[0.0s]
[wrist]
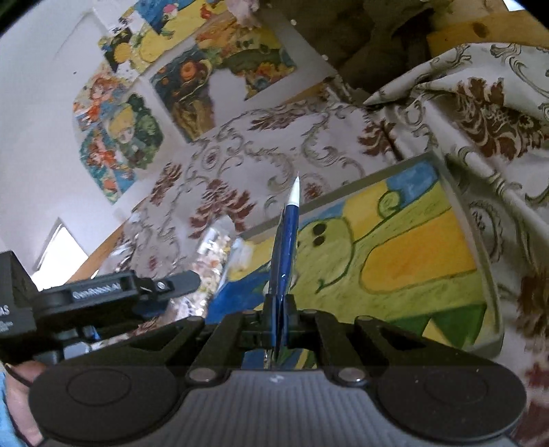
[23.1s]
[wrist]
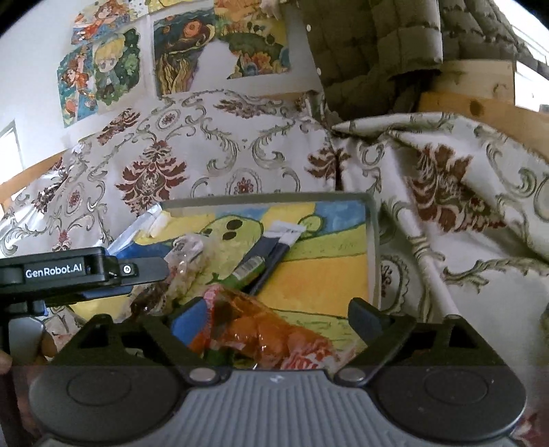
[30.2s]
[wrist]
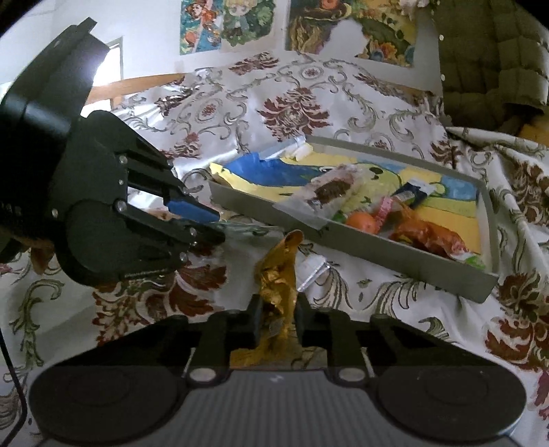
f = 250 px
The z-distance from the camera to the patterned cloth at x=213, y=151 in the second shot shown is 0.470 meters.
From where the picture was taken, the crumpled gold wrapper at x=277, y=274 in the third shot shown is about 0.149 meters away.
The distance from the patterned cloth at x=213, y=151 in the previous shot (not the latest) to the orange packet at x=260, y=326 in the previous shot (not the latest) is 0.397 meters.
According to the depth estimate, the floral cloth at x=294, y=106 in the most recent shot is 0.520 meters from the camera.
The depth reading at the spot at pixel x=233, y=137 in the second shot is 0.472 meters.
